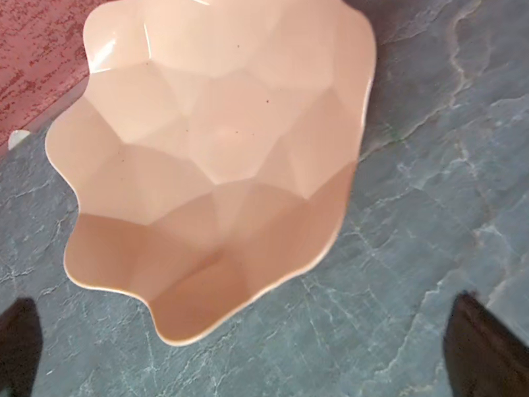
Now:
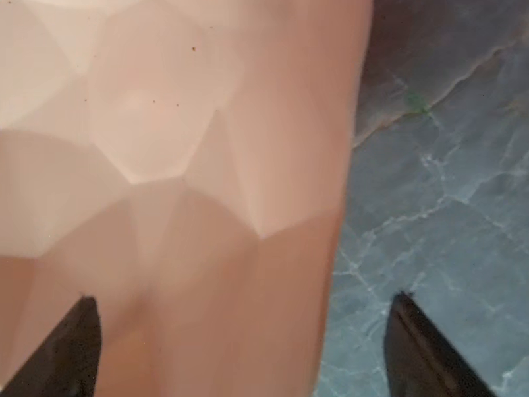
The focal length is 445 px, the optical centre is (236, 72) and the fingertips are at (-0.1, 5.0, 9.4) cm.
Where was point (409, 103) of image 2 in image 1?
[392, 136]
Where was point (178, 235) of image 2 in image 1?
[249, 210]
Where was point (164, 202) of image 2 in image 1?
[239, 193]
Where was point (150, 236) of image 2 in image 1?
[227, 214]
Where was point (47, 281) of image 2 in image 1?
[155, 239]
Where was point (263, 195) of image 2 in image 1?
[308, 177]
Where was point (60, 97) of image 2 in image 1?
[169, 126]
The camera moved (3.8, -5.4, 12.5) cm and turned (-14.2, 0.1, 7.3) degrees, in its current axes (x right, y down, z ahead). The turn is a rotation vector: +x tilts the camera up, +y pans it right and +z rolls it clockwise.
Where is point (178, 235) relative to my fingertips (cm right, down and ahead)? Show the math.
Same point in image 1: (249, 210)
Lens distortion: small
With the camera's turn undone = (249, 210) rotated by (14.2, -0.1, -7.3) degrees = (258, 93)
Shift in y = 93 - 235 = -142 px
Pixels from centre = 93 - 72 = 21 px
Depth = (focal length * move down - pixels from centre * move ahead) / shift = (445 * (-5.4) - 21 * 12.5) / (-142) = (-2403 - 262.5) / (-142) = -2665.5 / (-142) = 18.8 cm
Right of the camera ~ -2.4 cm
Down from the camera ~ 6.4 cm
From the fingertips = (right, down, depth) - fingertips = (-2.4, 6.4, 18.8) - (-0.1, 5.0, 9.4) = (-2.3, 1.4, 9.4) cm
Would the fingertips close on that exact spot? no
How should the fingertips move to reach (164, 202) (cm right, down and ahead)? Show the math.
Same point in image 1: (239, 193)
Lens distortion: small
With the camera's turn undone = (239, 193) rotated by (14.2, -0.1, -7.3) degrees = (246, 79)
Shift in y = 79 - 202 = -123 px
Pixels from centre = 79 - 72 = 7 px
Depth = (focal length * move down - pixels from centre * move ahead) / shift = (445 * (-5.4) - 7 * 12.5) / (-123) = (-2403 - 87.5) / (-123) = -2490.5 / (-123) = 20.2 cm
Right of the camera ~ -3.3 cm
Down from the camera ~ 5.5 cm
From the fingertips = (right, down, depth) - fingertips = (-3.3, 5.5, 20.2) - (-0.1, 5.0, 9.4) = (-3.2, 0.5, 10.8) cm
Would the fingertips close on that exact spot? no
